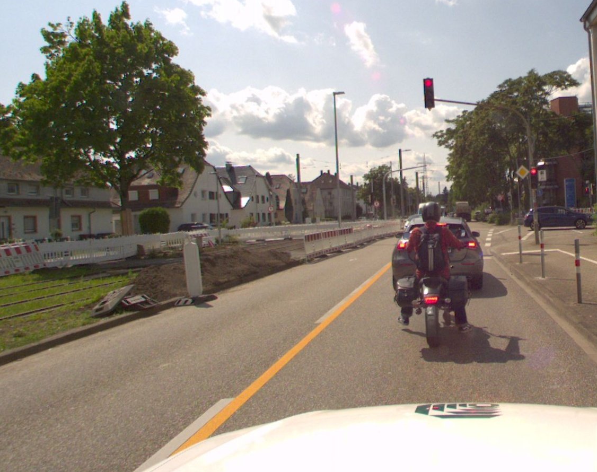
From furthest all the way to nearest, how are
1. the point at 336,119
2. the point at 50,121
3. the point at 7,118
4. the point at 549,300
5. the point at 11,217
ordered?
the point at 11,217, the point at 336,119, the point at 7,118, the point at 50,121, the point at 549,300

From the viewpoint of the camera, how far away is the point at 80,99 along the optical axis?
23.8 m

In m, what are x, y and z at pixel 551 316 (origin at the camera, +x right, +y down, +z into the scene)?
(3.58, 1.17, 6.71)

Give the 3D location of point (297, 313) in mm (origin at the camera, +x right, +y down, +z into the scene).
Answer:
(98, 1210, 8658)

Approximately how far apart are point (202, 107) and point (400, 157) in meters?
29.7

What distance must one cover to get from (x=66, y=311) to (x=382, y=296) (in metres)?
6.05

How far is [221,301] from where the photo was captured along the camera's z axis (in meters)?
11.3

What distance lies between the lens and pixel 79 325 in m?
9.40

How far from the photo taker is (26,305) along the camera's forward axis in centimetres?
1310

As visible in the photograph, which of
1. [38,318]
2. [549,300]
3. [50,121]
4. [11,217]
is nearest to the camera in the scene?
[549,300]

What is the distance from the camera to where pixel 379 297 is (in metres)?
9.25

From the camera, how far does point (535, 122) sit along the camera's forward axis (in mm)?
51780

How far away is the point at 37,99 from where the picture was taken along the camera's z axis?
2668 centimetres

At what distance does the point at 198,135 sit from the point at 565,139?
32.7 meters

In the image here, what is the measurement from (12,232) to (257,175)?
40898mm

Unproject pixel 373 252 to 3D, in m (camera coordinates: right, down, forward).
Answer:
(3.31, 0.69, 21.80)

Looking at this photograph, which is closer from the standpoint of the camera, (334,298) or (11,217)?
(334,298)

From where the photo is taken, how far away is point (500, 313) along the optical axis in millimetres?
7157

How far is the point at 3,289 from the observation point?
17759 mm

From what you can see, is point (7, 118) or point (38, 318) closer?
point (38, 318)

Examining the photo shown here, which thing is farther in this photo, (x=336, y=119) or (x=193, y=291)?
(x=336, y=119)

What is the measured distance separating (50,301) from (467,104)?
1440 cm

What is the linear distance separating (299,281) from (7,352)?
6.56 meters
